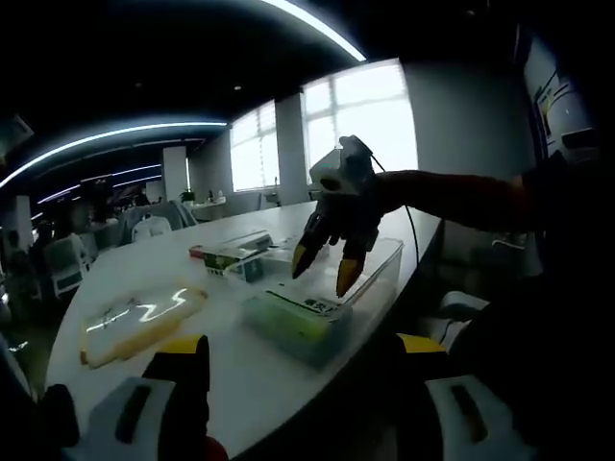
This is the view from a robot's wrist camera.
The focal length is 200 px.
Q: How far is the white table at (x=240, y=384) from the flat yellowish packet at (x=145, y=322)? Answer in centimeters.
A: The actual distance between the white table at (x=240, y=384) and the flat yellowish packet at (x=145, y=322) is close to 17.6 cm.
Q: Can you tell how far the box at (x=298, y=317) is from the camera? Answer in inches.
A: The camera is separated from the box at (x=298, y=317) by 7.8 in.
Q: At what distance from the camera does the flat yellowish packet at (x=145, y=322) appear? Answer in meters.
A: The z-distance from the camera to the flat yellowish packet at (x=145, y=322) is 0.204 m.
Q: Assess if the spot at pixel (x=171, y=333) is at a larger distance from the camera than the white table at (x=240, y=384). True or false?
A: True
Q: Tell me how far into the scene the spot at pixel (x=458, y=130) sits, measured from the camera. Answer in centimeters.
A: Relative to the camera, the spot at pixel (x=458, y=130) sits at a depth of 148.2 cm.
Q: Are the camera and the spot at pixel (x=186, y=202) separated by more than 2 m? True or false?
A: True
